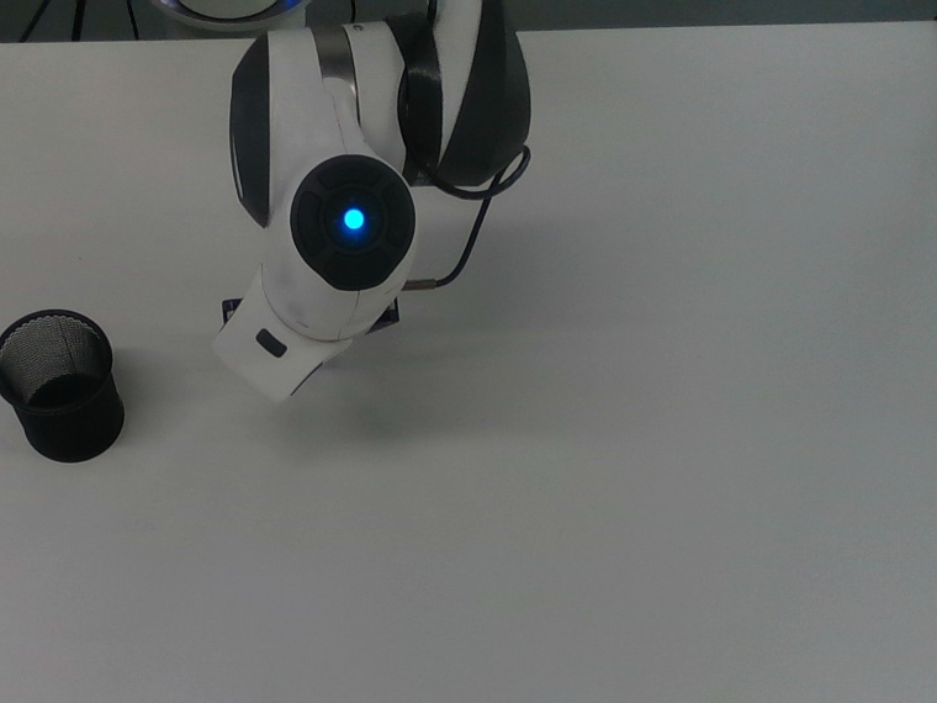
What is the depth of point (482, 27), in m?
0.64
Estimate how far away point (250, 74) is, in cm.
63.5
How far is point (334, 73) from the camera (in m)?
0.62
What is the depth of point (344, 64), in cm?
62.7
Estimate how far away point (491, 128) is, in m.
0.64
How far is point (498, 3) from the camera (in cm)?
64.5
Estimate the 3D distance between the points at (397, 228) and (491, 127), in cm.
10.2
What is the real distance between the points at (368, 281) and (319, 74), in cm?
12.5
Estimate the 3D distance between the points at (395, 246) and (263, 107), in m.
0.12
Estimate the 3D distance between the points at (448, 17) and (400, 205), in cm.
13.5
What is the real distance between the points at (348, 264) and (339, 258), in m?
0.006
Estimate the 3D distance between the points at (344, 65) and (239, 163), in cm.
8.1
